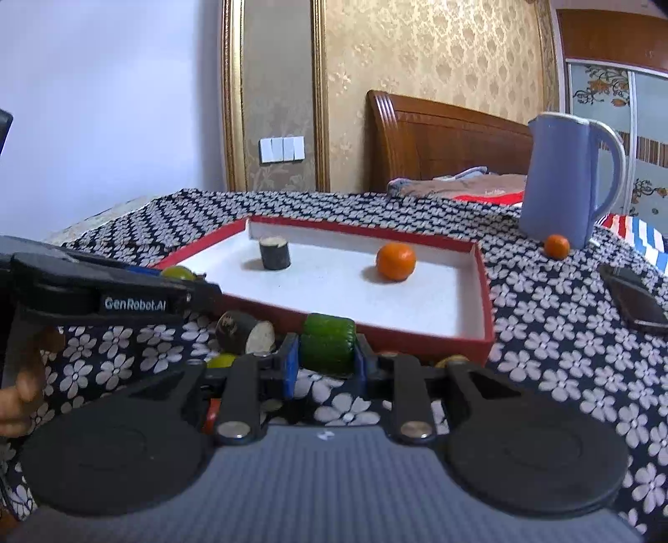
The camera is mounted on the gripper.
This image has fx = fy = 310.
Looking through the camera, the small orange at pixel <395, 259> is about 31.8 centimetres away.
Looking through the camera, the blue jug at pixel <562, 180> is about 40.2 centimetres away.
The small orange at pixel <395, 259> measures 4.2 centimetres across.
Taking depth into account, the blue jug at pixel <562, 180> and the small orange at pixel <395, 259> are 36.9 centimetres apart.
